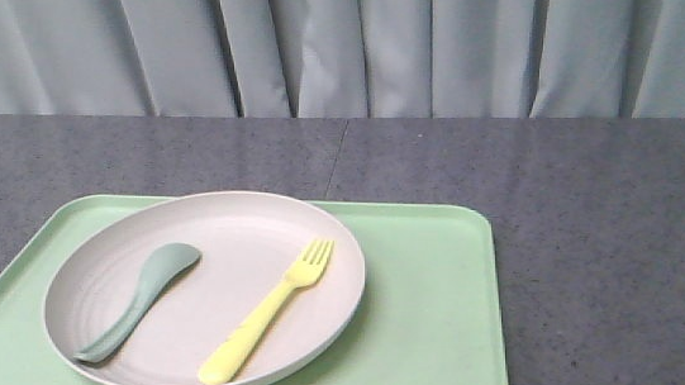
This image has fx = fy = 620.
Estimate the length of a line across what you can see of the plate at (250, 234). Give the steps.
Physical size ≈ 21.8 cm
Edge pixels: (44, 326), (365, 267)
Size in the image = √((365 - 44)² + (326 - 267)²) = 326 px
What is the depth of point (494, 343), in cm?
40.1
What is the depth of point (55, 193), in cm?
62.2
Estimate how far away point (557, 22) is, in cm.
60.6
